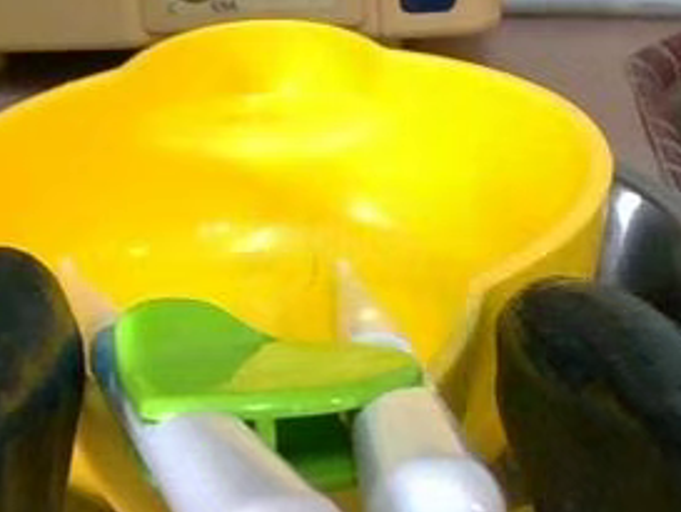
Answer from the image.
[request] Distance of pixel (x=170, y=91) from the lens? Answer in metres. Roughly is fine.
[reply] about 0.21 metres
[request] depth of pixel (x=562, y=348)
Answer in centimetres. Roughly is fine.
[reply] about 9 centimetres
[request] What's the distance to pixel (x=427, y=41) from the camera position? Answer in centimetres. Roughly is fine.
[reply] about 36 centimetres
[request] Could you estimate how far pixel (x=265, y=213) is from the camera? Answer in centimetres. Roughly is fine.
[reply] about 21 centimetres
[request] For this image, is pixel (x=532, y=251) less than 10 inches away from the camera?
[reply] yes
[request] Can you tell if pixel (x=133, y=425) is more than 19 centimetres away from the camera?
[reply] no
